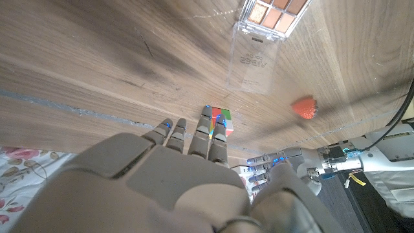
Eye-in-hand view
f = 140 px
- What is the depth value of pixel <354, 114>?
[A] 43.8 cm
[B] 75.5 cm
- A
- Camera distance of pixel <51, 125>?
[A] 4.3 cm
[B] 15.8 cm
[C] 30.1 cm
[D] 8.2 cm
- C
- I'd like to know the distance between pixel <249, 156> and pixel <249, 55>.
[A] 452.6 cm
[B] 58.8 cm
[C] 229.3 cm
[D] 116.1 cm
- B
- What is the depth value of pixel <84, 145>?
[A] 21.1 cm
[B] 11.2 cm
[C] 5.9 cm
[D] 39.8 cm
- D
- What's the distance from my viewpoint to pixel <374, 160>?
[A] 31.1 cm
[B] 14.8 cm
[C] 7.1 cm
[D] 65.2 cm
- A
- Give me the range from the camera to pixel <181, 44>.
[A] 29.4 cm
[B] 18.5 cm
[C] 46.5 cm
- B
